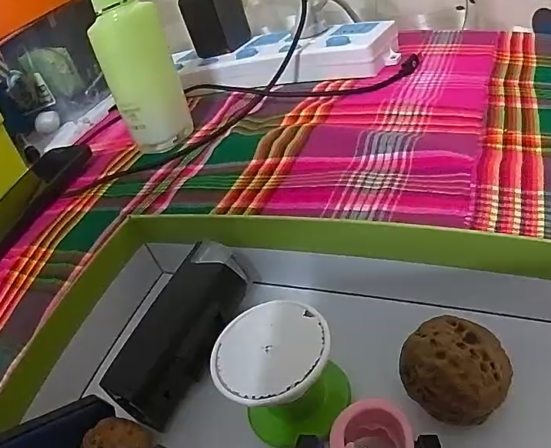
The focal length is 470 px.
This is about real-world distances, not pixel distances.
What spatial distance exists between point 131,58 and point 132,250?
16.2 cm

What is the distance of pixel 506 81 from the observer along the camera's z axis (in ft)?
0.936

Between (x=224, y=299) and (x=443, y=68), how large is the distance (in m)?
0.256

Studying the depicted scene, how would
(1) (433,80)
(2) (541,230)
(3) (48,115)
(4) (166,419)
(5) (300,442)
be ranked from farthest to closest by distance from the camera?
(3) (48,115) > (1) (433,80) > (2) (541,230) > (4) (166,419) > (5) (300,442)

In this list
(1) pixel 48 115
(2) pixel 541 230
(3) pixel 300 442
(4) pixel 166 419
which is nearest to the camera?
(3) pixel 300 442

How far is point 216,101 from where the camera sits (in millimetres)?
384

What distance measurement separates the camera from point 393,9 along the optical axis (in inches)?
17.25

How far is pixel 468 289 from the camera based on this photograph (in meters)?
0.141

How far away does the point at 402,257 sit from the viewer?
147mm

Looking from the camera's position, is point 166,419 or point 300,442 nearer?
point 300,442

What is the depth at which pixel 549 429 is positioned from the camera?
10.6cm

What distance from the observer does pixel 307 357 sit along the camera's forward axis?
116mm

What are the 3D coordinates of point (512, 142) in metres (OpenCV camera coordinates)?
(0.119, -0.047, 0.222)

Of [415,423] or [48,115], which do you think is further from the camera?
[48,115]

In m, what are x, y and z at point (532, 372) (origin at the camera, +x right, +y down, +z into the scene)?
(0.077, 0.043, 0.122)

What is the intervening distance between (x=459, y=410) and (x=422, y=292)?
2.03 inches

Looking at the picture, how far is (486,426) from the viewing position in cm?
11.4

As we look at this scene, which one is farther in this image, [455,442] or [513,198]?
[513,198]

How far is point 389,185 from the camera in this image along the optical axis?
0.218m

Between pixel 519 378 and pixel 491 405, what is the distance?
2.5cm

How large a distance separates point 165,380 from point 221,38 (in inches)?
13.12

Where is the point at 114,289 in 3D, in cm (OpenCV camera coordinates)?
(-6.9, 2.5, 19.3)

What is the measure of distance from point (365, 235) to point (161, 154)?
0.226 meters
